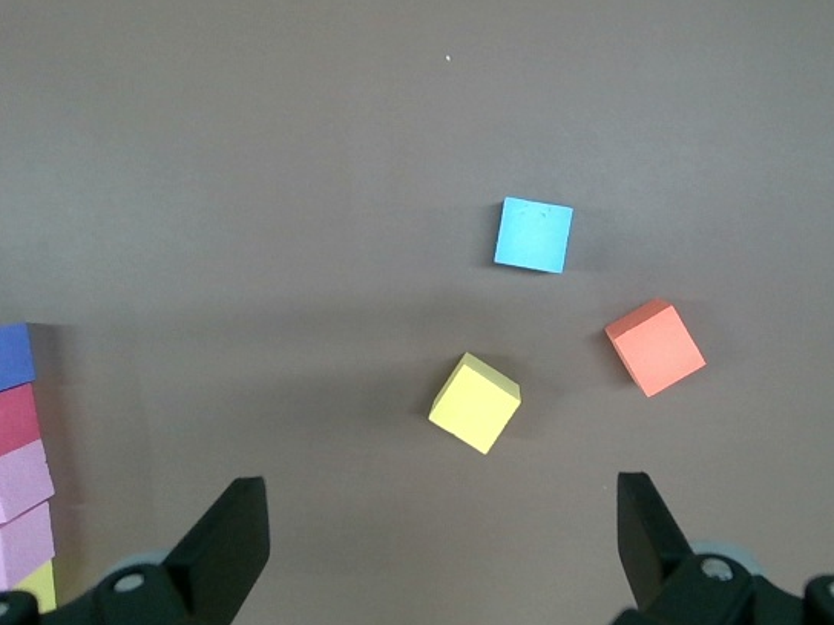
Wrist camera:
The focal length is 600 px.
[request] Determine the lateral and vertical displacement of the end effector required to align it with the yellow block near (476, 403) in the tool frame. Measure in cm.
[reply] 0.9 cm to the right and 10.3 cm down
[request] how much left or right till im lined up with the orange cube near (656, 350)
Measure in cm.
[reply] 17.2 cm to the right
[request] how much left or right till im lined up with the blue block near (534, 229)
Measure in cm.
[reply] 6.0 cm to the right
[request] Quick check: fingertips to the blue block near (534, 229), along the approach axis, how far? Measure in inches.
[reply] 14.5 in
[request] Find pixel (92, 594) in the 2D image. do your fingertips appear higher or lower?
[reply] higher
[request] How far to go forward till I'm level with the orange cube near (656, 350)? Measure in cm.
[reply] 36.5 cm
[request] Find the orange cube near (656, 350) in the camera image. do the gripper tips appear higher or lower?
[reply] lower
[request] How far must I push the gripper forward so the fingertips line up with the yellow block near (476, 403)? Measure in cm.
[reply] 35.9 cm
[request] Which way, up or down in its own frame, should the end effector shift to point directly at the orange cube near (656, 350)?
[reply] down
